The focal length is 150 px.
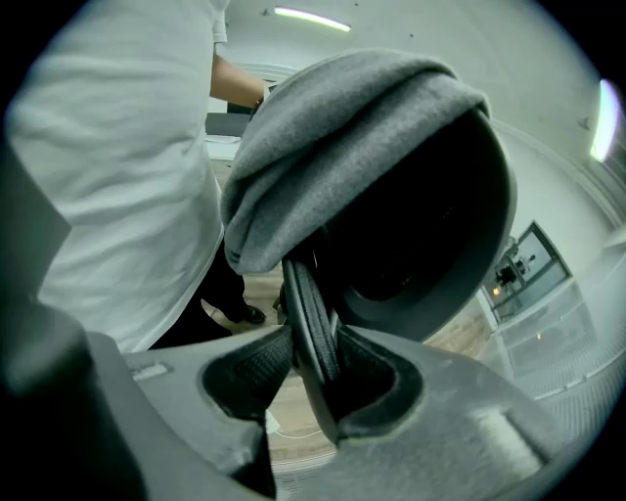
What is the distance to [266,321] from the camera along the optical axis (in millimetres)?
1112

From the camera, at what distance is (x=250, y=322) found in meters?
1.081

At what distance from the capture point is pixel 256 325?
109.4 cm
